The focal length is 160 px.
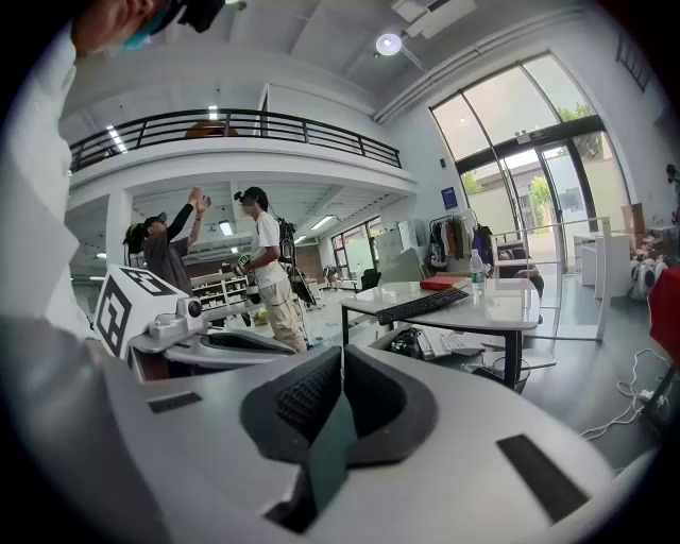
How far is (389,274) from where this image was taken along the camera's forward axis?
413.3 cm

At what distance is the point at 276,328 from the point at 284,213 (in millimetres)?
3565

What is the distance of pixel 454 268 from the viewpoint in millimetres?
2988

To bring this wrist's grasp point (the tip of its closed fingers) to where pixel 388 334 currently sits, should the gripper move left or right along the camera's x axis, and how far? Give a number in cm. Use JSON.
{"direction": "right", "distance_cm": 43.7}

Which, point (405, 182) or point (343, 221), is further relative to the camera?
point (343, 221)

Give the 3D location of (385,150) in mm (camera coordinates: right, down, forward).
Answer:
(1044, -3027, 3426)

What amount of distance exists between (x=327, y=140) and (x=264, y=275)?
2.81m

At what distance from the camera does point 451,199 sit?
2.93 metres

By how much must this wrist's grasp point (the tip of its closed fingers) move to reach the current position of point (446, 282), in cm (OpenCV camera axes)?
(63.7, 1.7, 77.7)

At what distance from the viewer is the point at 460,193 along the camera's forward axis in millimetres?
2732

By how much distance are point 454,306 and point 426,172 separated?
153.07 inches

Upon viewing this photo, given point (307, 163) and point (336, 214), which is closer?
point (307, 163)

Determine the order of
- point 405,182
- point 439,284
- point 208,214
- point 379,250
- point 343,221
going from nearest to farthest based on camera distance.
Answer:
point 439,284 → point 208,214 → point 405,182 → point 379,250 → point 343,221

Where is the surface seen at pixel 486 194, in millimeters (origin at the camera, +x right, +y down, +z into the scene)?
(2964, -1576, 2505)

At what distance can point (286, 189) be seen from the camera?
9.466ft

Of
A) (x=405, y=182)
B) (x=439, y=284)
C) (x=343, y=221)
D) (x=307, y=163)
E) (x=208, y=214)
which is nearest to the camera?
(x=439, y=284)

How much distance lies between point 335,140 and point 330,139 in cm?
10.6

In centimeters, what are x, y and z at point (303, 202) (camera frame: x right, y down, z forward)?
(-97.5, -165.3, 366.1)

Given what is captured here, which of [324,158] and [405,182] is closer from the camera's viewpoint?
[324,158]

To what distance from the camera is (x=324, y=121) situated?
255.3 cm

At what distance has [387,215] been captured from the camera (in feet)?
14.82

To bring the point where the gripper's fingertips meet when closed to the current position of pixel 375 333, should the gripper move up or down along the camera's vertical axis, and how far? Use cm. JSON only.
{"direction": "down", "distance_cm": 55.6}

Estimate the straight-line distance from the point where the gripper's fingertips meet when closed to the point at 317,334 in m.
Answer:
2.64

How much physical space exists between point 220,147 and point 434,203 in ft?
13.27

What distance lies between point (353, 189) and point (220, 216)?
3.04 m

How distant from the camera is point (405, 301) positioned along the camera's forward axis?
90.1cm

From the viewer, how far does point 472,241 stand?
248.9 centimetres
